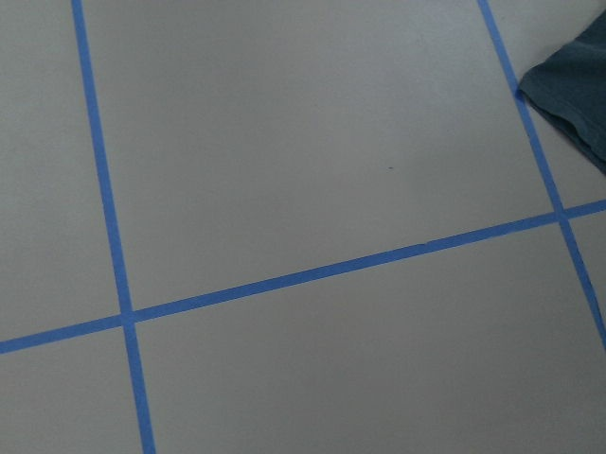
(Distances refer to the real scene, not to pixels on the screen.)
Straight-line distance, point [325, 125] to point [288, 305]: 172 millimeters.
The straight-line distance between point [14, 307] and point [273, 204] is 238 millimeters.
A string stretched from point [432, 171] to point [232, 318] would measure 227 millimeters.
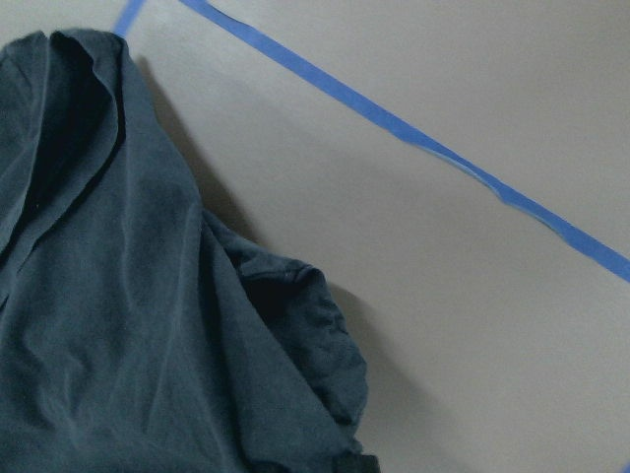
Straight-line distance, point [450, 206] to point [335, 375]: 116 millimeters.
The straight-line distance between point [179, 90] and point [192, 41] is 30 millimeters.
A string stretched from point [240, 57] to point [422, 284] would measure 171 millimeters.
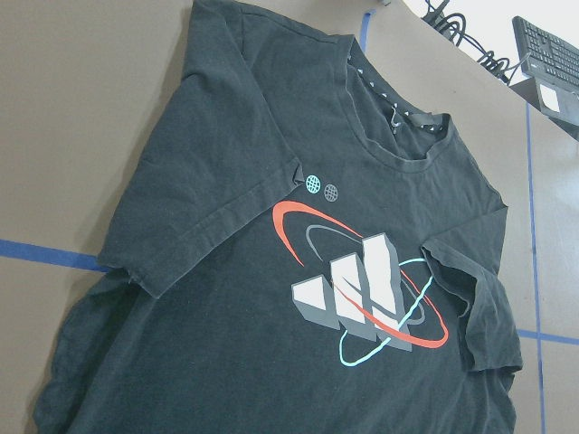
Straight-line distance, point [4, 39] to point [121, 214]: 137 millimeters.
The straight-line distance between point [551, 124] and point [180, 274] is 781 millimeters.
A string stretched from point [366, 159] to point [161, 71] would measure 227 millimeters.
